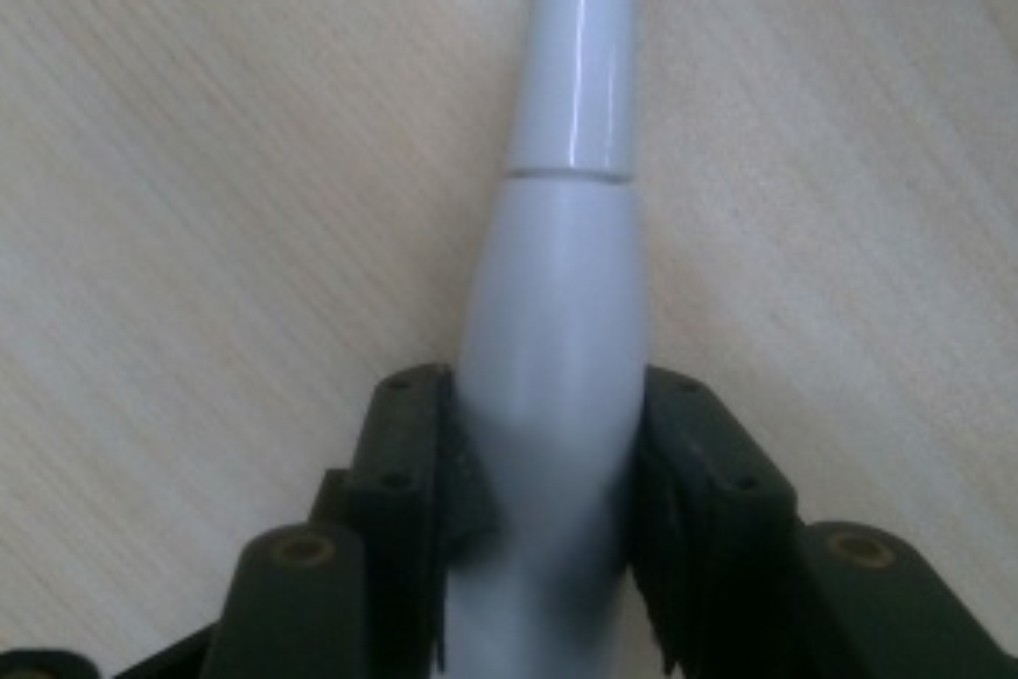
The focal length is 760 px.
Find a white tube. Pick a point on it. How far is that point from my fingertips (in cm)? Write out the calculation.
Where the fingertips would meet: at (524, 418), depth ~ 11.2 cm
White tube: at (550, 376), depth ~ 8.2 cm
Ahead = object depth - fingertip depth = 8.2 - 11.2 = -3.0 cm
Right of the fingertips ~ 0.1 cm
Down from the fingertips ~ -0.6 cm
Total distance = sqrt(ahead**2 + right**2 + down**2) = sqrt((-3.0)**2 + 0.1**2 + (-0.6)**2) = 3.1 cm
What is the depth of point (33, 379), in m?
0.117
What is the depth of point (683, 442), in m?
0.080
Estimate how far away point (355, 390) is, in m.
0.115
